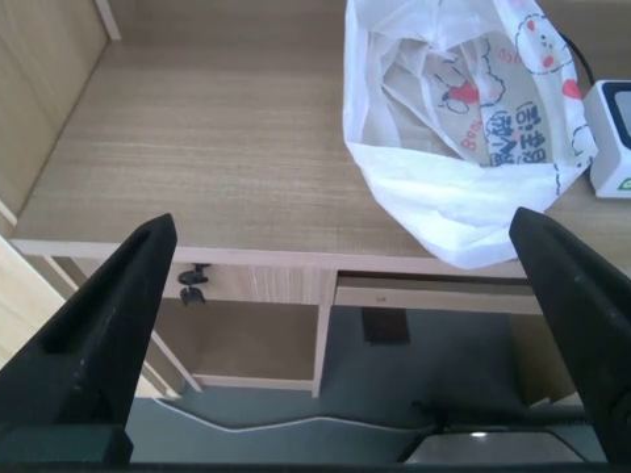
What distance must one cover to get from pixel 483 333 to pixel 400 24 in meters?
0.81

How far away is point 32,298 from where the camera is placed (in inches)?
19.46

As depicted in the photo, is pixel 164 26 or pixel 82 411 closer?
pixel 82 411

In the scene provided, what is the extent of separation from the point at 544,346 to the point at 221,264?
31.32 inches

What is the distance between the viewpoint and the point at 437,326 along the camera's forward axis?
3.540 feet

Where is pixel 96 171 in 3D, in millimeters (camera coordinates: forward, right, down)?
(432, -223, -66)

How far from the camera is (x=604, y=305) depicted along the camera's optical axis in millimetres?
91

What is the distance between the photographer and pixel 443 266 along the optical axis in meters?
0.40

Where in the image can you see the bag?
(460,132)

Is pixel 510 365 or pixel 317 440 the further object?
pixel 510 365

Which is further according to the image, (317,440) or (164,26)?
(317,440)

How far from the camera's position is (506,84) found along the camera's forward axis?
49.8 centimetres

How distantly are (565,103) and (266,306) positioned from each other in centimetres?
72.2

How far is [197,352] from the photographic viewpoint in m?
0.90

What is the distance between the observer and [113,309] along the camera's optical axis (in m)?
0.09

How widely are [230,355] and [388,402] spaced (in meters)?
0.37

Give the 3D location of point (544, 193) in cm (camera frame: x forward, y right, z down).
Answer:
(36.9, 19.3, -3.6)

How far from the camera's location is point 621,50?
608 millimetres
